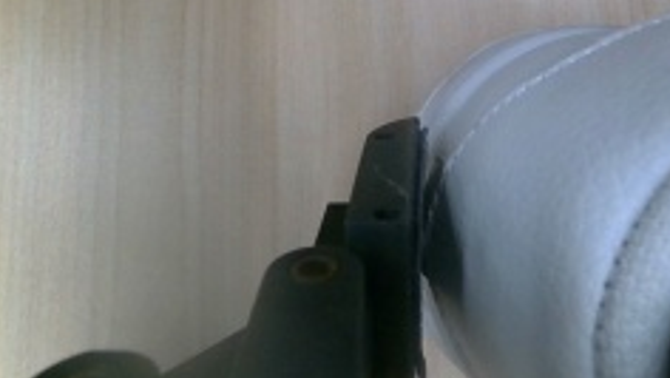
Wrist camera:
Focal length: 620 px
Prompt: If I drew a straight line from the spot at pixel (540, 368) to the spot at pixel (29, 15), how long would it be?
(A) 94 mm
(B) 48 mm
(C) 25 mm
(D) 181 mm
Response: (D)

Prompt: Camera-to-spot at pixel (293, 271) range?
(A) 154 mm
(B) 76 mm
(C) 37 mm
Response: (B)

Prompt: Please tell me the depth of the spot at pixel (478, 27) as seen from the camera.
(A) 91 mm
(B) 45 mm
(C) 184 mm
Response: (C)

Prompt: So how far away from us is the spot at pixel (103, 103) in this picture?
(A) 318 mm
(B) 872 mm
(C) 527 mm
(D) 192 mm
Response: (D)

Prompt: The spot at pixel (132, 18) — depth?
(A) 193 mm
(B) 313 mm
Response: (A)

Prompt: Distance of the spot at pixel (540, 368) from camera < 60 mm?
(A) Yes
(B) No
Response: (B)

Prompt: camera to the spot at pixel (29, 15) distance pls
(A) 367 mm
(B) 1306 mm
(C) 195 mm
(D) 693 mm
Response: (C)

